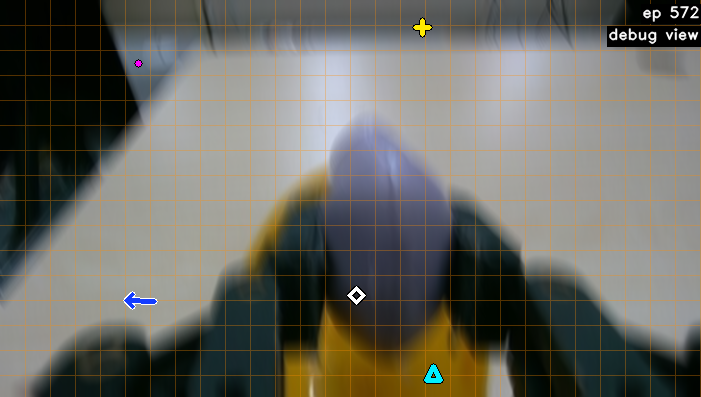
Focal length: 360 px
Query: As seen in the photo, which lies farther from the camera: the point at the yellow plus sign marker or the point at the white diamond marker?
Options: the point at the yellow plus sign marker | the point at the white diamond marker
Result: the point at the yellow plus sign marker
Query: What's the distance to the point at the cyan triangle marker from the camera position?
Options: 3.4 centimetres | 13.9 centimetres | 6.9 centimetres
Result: 13.9 centimetres
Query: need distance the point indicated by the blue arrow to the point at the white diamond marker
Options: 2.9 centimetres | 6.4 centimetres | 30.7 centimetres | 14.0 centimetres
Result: 14.0 centimetres
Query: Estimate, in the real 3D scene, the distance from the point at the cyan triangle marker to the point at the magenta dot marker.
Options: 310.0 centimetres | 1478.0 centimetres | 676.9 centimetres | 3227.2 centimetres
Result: 310.0 centimetres
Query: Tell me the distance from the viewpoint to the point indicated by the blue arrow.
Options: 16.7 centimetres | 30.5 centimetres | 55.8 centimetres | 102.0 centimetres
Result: 16.7 centimetres
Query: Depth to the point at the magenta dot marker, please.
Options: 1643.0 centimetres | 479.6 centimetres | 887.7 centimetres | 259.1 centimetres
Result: 259.1 centimetres
